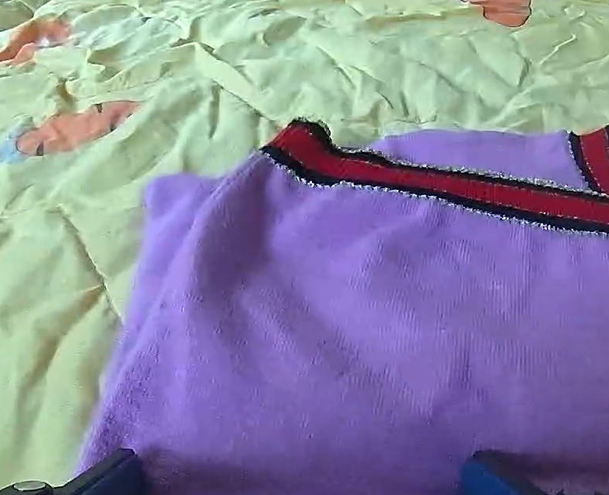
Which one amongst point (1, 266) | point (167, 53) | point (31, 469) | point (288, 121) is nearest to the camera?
point (31, 469)

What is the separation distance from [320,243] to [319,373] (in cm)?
5.8

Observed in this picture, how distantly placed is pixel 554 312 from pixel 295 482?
4.26 inches

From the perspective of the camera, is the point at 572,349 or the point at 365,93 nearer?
the point at 572,349

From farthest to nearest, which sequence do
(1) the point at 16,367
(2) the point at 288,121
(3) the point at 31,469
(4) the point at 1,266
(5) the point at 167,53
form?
(5) the point at 167,53 > (2) the point at 288,121 > (4) the point at 1,266 > (1) the point at 16,367 > (3) the point at 31,469

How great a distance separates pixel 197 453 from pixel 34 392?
7.2 centimetres

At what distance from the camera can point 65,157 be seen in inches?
11.66

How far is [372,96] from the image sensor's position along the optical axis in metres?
0.323

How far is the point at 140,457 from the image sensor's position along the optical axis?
0.149 m

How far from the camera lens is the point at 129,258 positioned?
229 millimetres

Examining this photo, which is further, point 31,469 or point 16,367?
point 16,367

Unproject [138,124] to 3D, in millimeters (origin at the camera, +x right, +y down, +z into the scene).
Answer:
(-92, -71, 311)

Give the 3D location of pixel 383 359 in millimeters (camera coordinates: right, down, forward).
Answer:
(25, 35, 178)

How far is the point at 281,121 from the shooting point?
1.018 feet

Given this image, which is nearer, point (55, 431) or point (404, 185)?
point (55, 431)

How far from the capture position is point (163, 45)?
1.350ft

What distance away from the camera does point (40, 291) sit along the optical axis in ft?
0.719

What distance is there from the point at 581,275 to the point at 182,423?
0.500 feet

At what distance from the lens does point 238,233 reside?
218 mm

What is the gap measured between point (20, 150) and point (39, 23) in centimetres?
24.5

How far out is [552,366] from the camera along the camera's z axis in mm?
172

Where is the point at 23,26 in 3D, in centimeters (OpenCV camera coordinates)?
(-25.8, -21.3, 46.9)

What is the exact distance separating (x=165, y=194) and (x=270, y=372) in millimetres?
104
